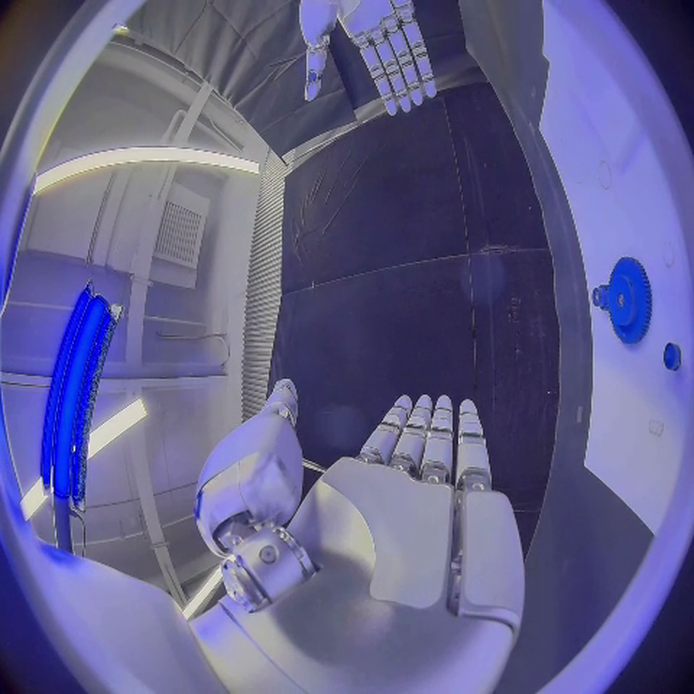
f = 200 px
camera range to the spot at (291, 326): 102cm.
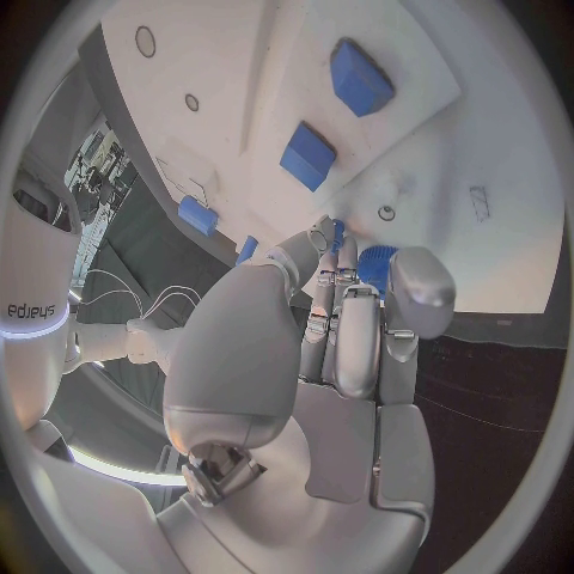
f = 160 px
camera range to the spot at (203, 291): 125cm.
